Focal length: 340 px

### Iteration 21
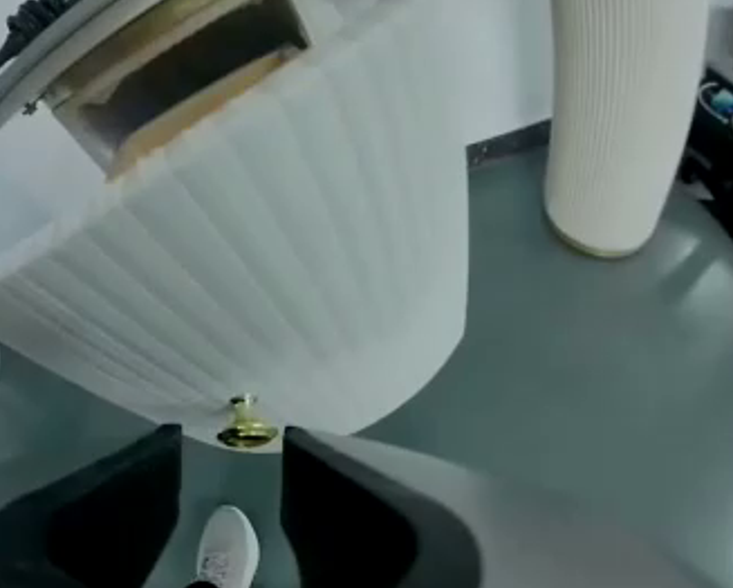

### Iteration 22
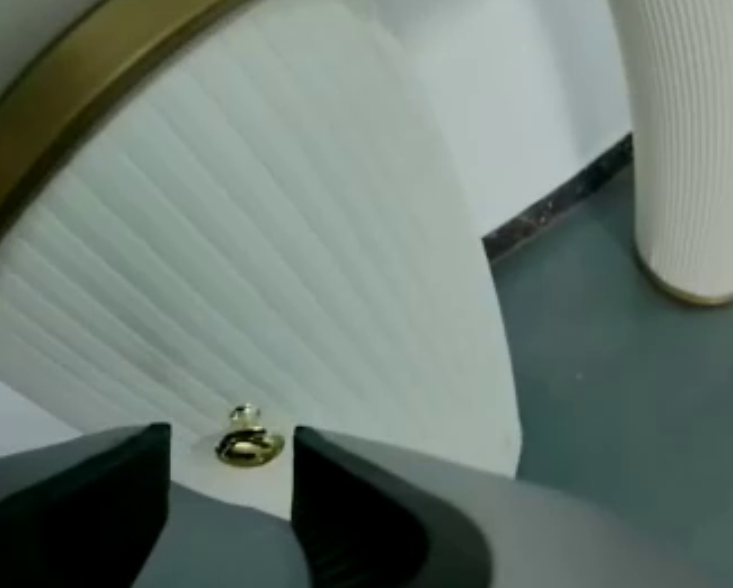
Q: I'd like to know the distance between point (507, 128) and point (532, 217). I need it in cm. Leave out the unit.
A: 25.7
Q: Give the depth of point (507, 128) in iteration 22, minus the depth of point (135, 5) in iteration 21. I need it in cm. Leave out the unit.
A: 51.3
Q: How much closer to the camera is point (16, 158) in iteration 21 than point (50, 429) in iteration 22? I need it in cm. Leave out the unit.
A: 27.8
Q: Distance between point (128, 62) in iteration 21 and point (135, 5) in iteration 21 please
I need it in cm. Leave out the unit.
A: 8.7
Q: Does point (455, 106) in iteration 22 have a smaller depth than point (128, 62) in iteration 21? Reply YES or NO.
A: NO
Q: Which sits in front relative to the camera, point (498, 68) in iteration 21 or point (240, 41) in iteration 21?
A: point (240, 41) in iteration 21
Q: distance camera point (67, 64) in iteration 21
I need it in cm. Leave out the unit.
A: 13.9
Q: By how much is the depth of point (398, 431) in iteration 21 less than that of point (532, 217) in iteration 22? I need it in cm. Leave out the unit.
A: 12.0
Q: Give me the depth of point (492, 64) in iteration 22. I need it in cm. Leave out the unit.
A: 55.7
